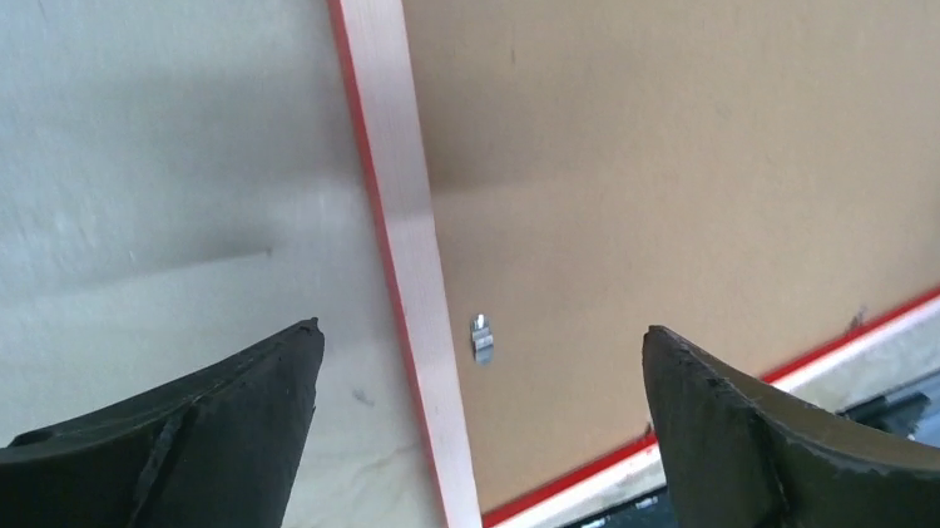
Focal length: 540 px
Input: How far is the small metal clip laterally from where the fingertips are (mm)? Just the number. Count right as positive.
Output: -5
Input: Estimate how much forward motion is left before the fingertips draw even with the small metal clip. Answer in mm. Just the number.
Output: 43
